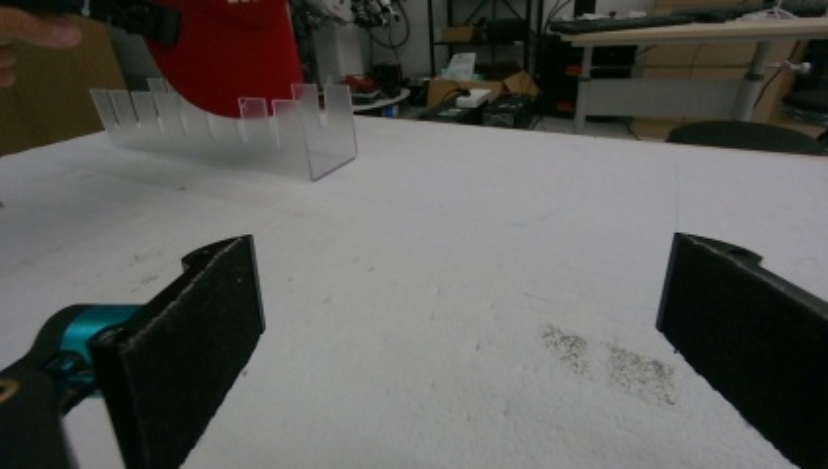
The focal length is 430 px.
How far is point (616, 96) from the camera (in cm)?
174.2
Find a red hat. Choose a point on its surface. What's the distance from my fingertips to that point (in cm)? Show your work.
Where the fingertips would meet: at (447, 258), depth ~ 11.2 cm
Red hat: at (231, 61), depth ~ 34.9 cm
Ahead = object depth - fingertip depth = 34.9 - 11.2 = 23.7 cm
Right of the fingertips ~ -15.9 cm
Down from the fingertips ~ -14.9 cm
Distance = sqrt(ahead**2 + right**2 + down**2) = sqrt(23.7**2 + (-15.9)**2 + (-14.9)**2) = 32.2 cm
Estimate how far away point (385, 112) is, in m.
3.132
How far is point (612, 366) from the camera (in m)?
0.168
